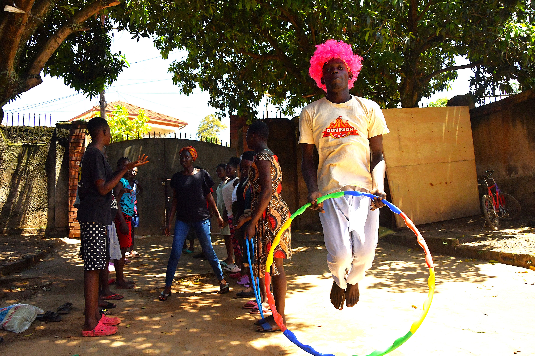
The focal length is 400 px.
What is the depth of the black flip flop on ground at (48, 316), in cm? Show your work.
Endpoints: (37, 314), (62, 317)
Real size ≈ 27.2 cm
Apparent size = √((62 - 37)² + (317 - 314)²) = 25 px
Depth = focal length × real size / apparent size = 400 × 27.2 / 25 = 435.2 cm
